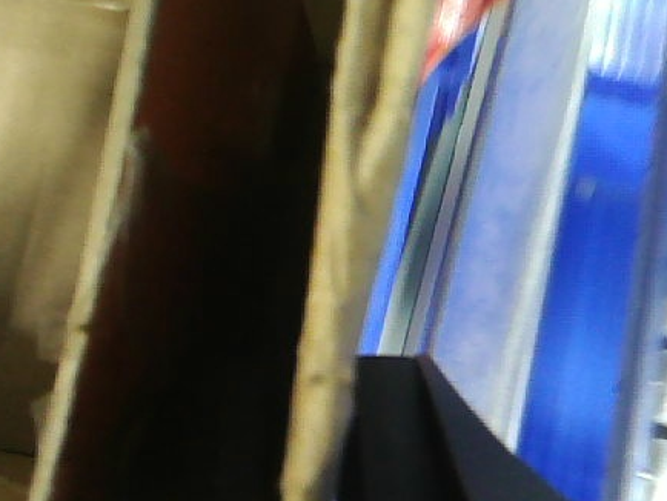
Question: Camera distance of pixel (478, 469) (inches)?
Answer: Its depth is about 3.1 in.

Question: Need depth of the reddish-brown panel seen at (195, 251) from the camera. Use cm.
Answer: About 13.1 cm from the camera.

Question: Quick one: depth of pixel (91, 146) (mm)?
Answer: 280 mm or so.

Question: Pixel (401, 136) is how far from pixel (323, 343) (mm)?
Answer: About 21 mm, straight-line.

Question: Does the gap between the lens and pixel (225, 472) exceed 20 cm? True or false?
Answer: false

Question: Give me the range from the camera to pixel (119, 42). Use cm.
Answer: The depth is 27.9 cm.

